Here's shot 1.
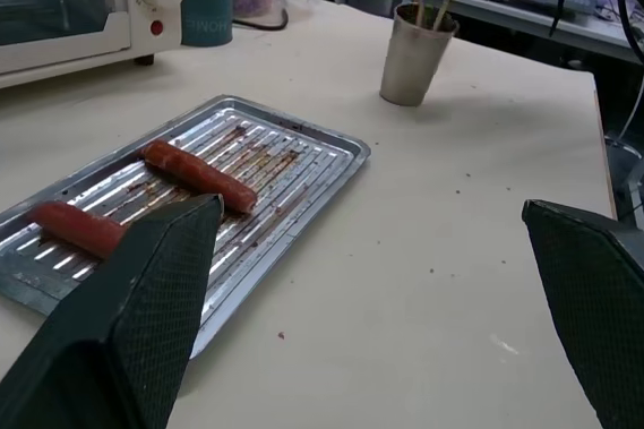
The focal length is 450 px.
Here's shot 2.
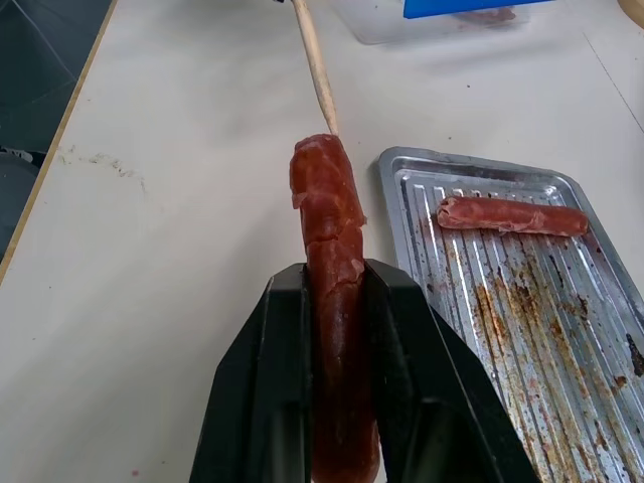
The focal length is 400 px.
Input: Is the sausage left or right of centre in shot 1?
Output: Left.
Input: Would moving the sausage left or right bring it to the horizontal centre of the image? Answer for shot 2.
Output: Left.
